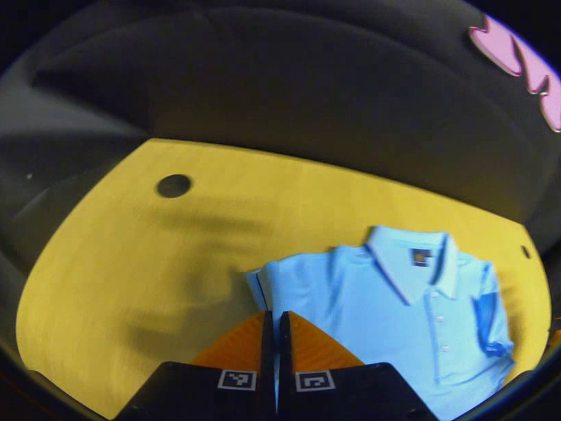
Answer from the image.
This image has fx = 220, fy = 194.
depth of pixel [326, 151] That's 12.7 inches.
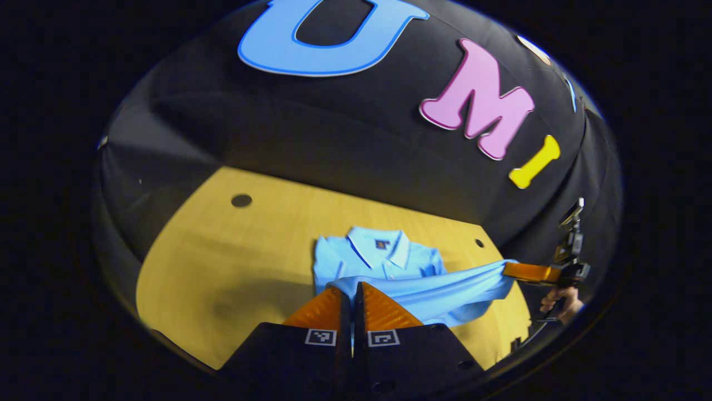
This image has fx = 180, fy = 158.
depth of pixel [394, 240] That's 17.2 inches.
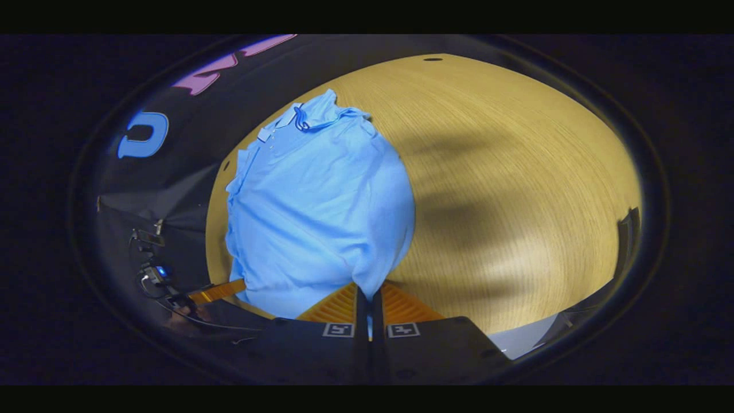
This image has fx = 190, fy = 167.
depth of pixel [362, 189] That's 8.0 inches.
